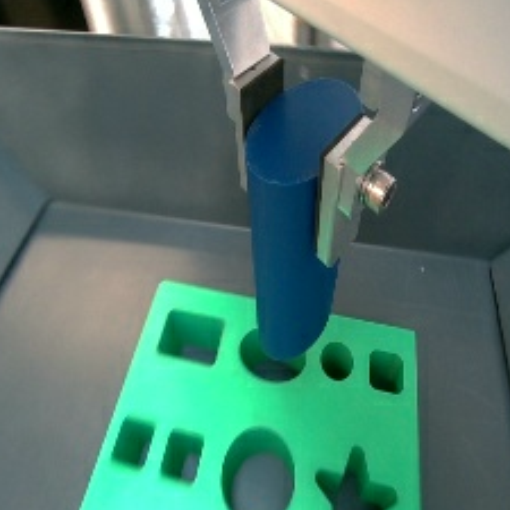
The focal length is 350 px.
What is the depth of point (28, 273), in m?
0.396
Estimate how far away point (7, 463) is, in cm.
30.4
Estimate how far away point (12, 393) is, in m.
0.333
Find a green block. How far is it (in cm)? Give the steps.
Location: (193, 404)
Opposite edges: (112, 426), (415, 426)
Span in the image = 415 - 112 = 303 px
Real span ≈ 22.8 cm
Depth = focal length · real span / span in the image = 350 · 22.8 / 303 = 26.3 cm
